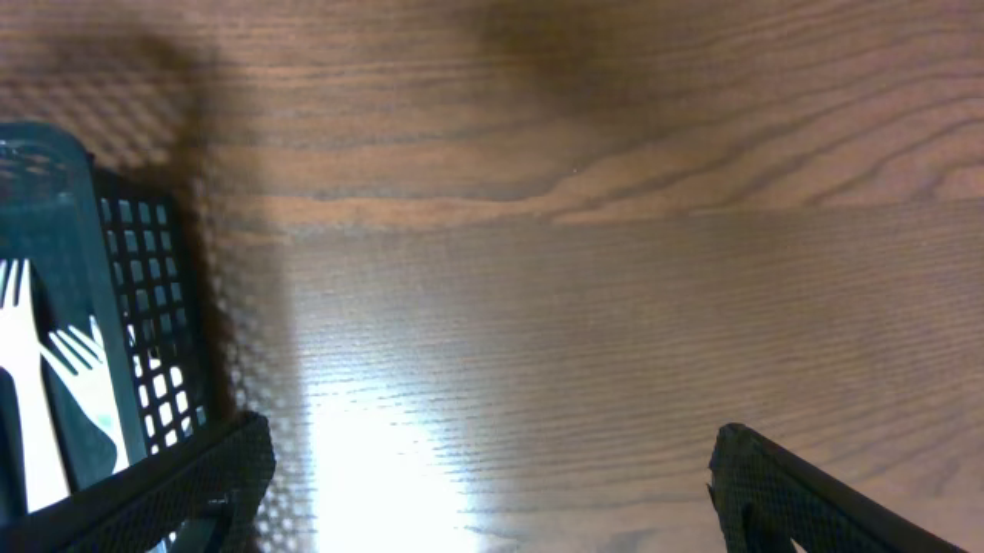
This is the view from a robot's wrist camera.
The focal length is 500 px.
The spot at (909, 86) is 0 mm above the table.
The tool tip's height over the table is 177 mm.
